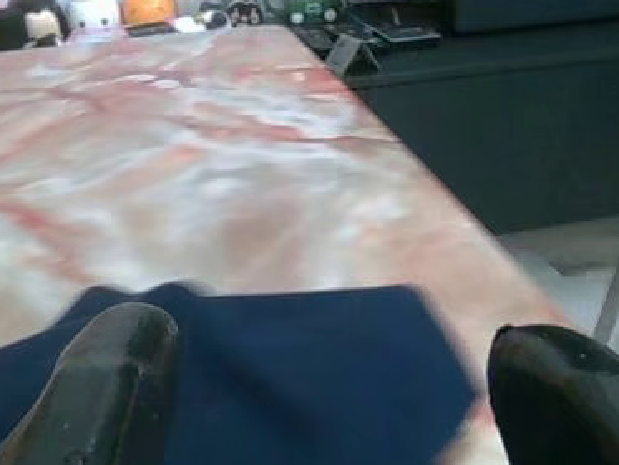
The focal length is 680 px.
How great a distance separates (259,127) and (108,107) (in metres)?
0.134

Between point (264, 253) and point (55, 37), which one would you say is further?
point (55, 37)

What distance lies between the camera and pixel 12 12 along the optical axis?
1198mm

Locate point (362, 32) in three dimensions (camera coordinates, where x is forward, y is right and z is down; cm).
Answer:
(123.8, 9.2, -35.6)

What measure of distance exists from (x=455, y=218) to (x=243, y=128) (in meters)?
0.186

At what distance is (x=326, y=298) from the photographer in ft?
0.881

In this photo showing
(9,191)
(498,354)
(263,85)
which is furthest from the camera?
(263,85)

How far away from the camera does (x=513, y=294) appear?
316mm

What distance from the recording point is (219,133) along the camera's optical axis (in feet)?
1.592

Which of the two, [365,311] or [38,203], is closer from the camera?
[365,311]

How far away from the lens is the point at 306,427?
188mm

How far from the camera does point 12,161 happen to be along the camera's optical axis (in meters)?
0.453

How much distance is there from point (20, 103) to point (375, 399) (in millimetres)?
460

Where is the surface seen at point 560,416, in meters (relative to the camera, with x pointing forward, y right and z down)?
(0.079, 0.029, 0.021)

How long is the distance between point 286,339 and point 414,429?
0.165 ft

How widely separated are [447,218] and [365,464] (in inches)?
8.28

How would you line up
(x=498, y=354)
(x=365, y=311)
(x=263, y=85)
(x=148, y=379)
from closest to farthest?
(x=148, y=379) < (x=498, y=354) < (x=365, y=311) < (x=263, y=85)

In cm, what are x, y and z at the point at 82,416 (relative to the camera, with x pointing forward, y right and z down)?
(6.5, -2.2, 1.8)

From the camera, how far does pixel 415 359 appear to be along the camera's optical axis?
240 mm

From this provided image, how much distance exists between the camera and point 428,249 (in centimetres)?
34.9

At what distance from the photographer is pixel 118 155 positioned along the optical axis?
45.7cm

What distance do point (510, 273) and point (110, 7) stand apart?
1108mm

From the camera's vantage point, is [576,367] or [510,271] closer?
[576,367]
